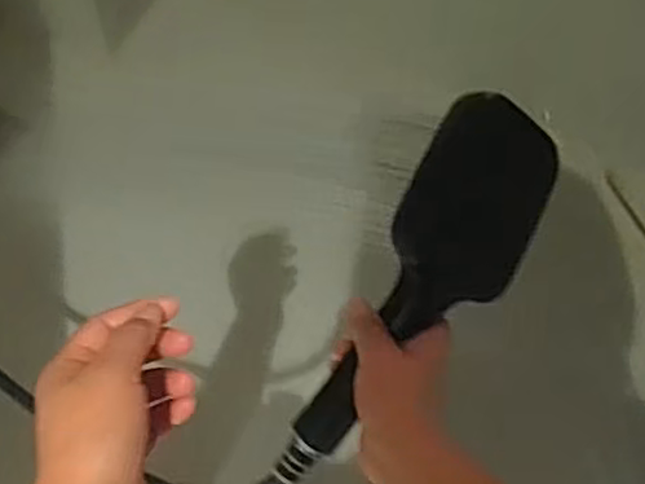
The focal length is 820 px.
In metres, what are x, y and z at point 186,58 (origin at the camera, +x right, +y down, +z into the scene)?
(-0.313, -0.421, 1.873)

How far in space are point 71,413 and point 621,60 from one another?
1.558m

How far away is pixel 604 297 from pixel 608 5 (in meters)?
0.586

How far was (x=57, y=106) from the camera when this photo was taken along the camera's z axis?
1805 mm

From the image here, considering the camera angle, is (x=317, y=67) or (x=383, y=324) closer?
(x=383, y=324)

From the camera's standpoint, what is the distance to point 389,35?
1.922 m

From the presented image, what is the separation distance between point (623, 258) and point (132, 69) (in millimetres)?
1116

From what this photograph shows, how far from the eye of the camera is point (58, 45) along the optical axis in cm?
175.5

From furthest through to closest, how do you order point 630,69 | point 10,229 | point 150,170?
point 150,170, point 630,69, point 10,229

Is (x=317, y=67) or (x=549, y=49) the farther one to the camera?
(x=317, y=67)

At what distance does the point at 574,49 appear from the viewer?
1.736 m

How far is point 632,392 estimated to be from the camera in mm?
1549

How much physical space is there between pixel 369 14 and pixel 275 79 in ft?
0.875

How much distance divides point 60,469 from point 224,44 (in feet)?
5.409

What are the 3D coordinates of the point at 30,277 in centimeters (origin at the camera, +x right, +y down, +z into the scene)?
(-53.8, 6.5, 149.7)

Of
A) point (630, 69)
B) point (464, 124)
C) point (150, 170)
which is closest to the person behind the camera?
point (464, 124)

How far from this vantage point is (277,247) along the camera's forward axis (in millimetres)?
1507

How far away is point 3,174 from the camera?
149.8 cm

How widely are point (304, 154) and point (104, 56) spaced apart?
54.2cm

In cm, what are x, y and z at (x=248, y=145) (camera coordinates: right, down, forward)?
(-18.1, -23.7, 200.9)

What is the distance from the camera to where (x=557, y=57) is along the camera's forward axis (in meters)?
1.766

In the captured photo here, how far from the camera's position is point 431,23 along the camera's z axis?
1.889m

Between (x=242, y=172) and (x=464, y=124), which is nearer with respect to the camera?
(x=464, y=124)
